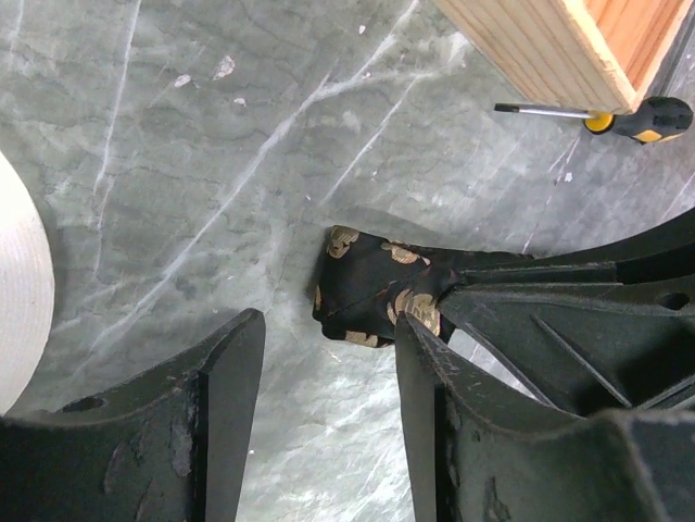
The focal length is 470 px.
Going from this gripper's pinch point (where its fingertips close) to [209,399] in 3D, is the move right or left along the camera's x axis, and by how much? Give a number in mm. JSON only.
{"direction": "left", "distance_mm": 20}

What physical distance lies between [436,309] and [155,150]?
0.364ft

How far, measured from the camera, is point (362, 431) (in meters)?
0.232

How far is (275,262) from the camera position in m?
0.166

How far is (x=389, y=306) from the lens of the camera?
169 millimetres

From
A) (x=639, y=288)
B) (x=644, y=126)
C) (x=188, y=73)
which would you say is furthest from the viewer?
(x=644, y=126)

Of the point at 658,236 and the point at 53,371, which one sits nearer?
the point at 53,371

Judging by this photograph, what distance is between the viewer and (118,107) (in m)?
0.120

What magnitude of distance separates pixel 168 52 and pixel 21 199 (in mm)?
52

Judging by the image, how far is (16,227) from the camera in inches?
4.25

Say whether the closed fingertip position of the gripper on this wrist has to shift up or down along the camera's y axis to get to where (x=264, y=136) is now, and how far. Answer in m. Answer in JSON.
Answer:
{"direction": "up", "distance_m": 0.057}

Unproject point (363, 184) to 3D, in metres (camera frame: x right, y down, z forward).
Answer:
(0.006, -0.029, 0.177)

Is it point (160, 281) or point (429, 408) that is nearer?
point (429, 408)

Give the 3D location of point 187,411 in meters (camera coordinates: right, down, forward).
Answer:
(-0.027, 0.025, 0.077)

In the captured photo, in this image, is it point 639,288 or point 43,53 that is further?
point 639,288

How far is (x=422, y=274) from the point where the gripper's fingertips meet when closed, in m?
0.044

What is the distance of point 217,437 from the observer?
94 mm

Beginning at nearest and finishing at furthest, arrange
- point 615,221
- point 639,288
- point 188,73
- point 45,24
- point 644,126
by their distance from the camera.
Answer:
1. point 45,24
2. point 188,73
3. point 639,288
4. point 644,126
5. point 615,221

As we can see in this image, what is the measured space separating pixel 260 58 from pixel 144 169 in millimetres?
46

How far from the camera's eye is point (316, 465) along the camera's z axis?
22.1 cm

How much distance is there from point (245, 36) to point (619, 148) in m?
0.249

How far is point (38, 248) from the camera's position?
11.2cm

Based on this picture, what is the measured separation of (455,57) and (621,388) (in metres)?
0.142

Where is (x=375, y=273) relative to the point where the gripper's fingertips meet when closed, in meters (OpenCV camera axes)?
(0.016, -0.014, 0.020)

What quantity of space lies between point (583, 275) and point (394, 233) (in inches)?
3.01

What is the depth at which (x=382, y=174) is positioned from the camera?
7.13 inches

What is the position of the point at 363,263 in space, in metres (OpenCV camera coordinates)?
(0.006, 0.001, 0.170)
